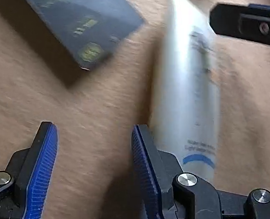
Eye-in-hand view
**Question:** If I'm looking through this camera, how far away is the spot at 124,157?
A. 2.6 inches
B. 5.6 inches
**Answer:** B

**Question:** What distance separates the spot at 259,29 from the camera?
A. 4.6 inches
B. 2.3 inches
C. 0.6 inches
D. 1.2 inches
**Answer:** A

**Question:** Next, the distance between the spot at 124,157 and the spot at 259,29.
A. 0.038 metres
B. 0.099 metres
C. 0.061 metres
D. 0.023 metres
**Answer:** B

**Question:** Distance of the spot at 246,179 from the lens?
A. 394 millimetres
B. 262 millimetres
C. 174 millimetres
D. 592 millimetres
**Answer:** C

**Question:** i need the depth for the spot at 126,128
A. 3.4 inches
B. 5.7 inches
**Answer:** B

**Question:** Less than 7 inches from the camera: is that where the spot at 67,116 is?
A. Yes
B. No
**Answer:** A

